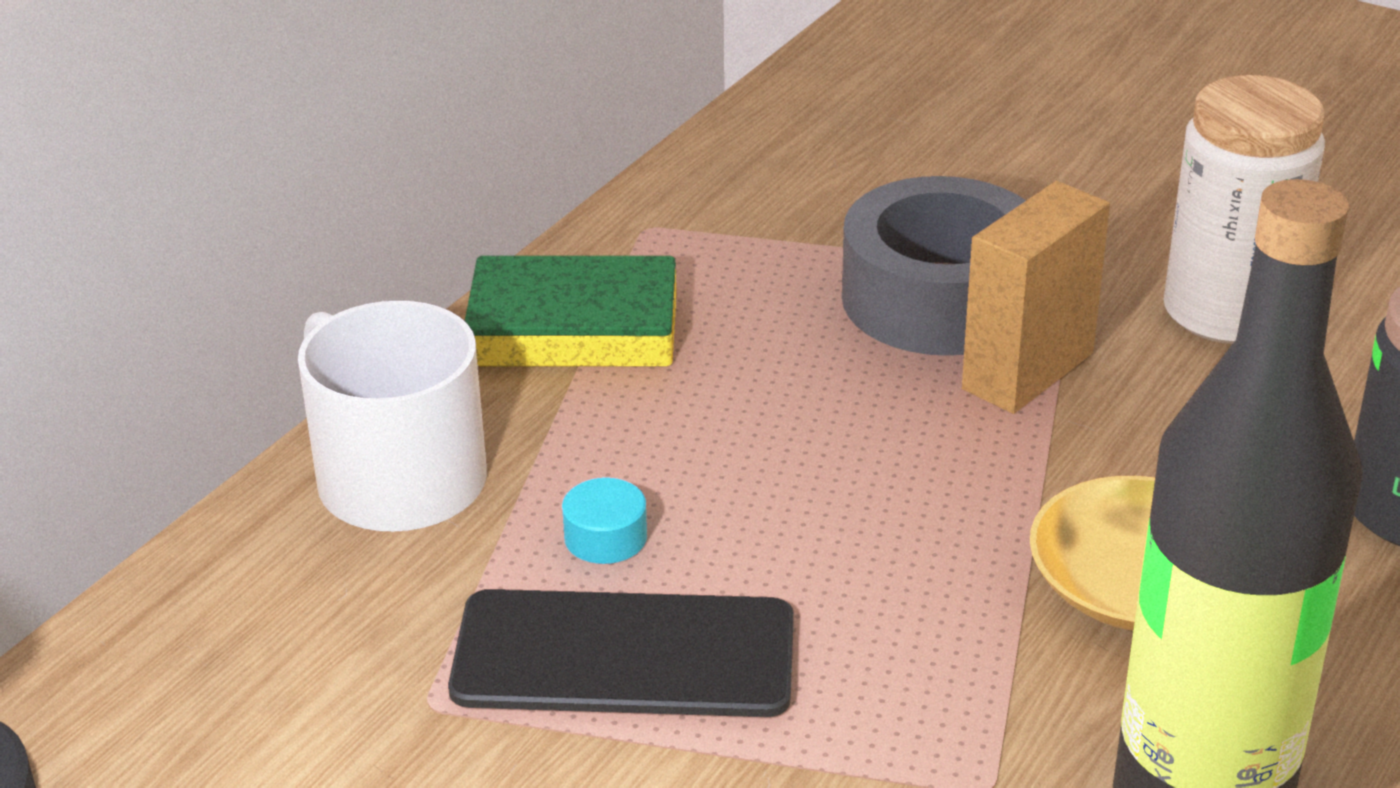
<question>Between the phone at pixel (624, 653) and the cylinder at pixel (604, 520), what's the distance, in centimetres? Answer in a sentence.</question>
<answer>In the real scene, the phone at pixel (624, 653) and the cylinder at pixel (604, 520) are separated by 8.1 cm, point to point.</answer>
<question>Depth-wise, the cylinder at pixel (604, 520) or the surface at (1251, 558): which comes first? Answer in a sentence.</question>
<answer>Weighing the cylinder at pixel (604, 520) against the surface at (1251, 558) for camera distance, the nearer is the surface at (1251, 558).</answer>
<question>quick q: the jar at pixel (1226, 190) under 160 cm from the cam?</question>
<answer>Yes</answer>
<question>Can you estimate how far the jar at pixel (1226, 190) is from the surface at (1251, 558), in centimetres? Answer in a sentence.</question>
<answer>Measured in 3D, the distance from the surface at (1251, 558) to the jar at pixel (1226, 190) is 38.9 cm.</answer>
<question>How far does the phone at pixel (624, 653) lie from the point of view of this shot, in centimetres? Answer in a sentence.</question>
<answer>The phone at pixel (624, 653) lies at roughly 101.7 cm from the camera.</answer>
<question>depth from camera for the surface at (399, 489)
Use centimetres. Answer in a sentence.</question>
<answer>The surface at (399, 489) has a depth from the camera of 109.0 cm.</answer>
